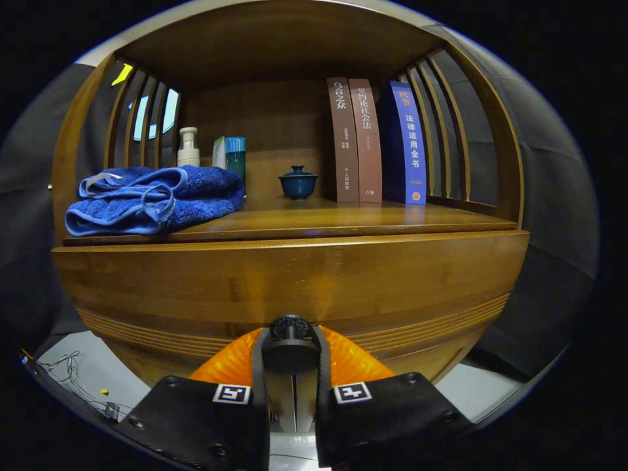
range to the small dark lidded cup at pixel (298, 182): 36.1 centimeters
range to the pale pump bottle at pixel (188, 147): 31.8 centimeters
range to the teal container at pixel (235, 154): 33.5 centimeters
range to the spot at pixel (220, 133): 41.7 centimeters
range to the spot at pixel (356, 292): 14.4 centimeters
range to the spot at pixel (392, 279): 14.6 centimeters
